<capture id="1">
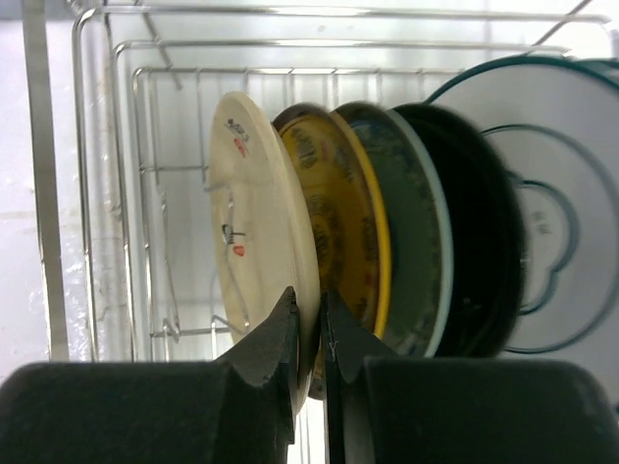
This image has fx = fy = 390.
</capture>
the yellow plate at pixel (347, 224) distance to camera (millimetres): 180
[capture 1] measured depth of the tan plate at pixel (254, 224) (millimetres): 186
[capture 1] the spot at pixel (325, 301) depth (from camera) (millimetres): 126
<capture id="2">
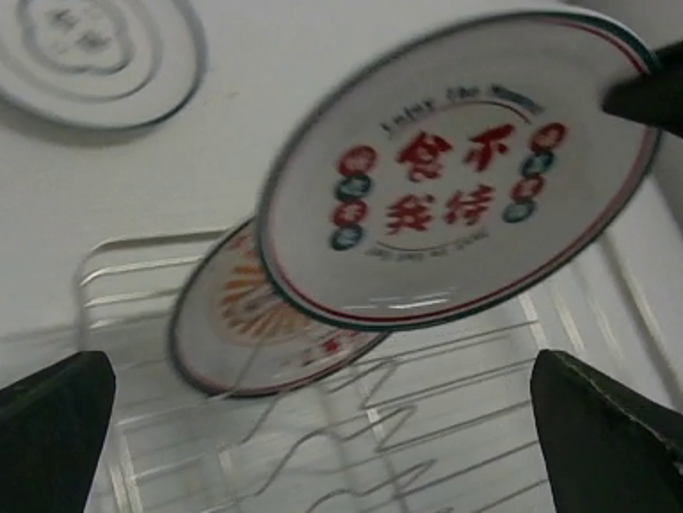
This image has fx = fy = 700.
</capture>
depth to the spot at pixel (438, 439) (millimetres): 495
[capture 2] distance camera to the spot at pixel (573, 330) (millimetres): 625
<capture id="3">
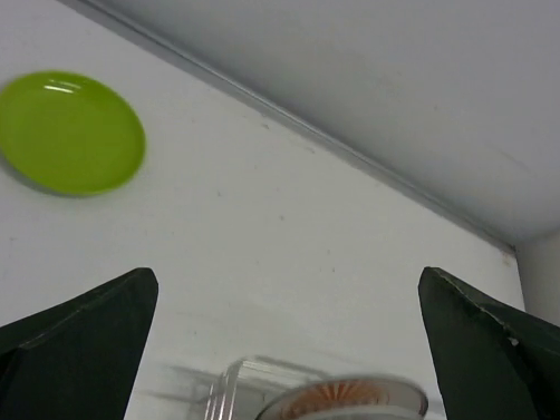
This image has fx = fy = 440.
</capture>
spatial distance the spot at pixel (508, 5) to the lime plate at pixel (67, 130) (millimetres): 537
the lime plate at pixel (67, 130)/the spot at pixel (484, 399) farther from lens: lime plate at pixel (67, 130)
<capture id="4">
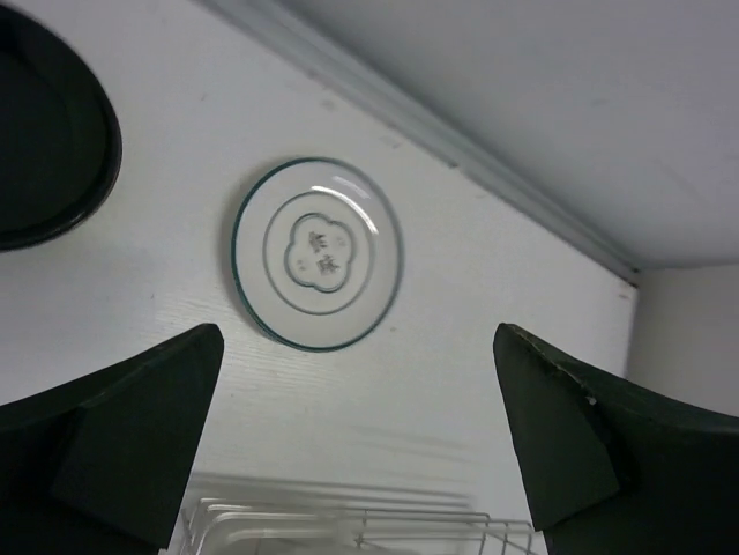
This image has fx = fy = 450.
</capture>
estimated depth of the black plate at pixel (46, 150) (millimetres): 273
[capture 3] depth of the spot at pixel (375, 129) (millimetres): 724
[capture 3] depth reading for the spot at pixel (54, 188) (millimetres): 440
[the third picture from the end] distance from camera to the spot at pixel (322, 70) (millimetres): 608
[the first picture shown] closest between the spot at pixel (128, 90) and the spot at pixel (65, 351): spot at pixel (65, 351)
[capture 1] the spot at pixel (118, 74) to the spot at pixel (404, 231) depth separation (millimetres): 91
